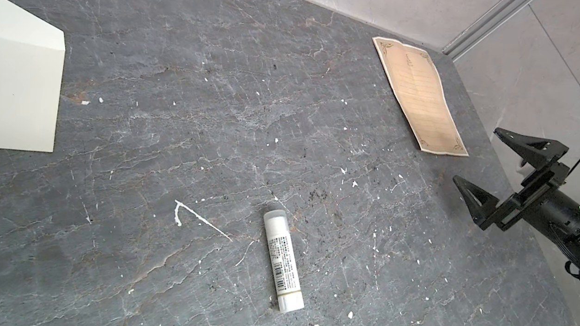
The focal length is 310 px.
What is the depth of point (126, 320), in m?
0.253
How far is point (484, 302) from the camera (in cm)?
49.6
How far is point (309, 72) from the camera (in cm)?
50.4
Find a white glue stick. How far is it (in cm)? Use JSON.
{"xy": [288, 292], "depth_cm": 30.9}
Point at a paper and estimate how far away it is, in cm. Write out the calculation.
Pixel: (412, 73)
Endpoints: (399, 41), (444, 154)
Size in the image = sqrt((444 - 399)**2 + (154 - 41)**2) = 122 px
Actual size ~ 25.7 cm
Distance from the camera = focal length * actual size / size in the image = 310 * 25.7 / 122 = 65.3 cm
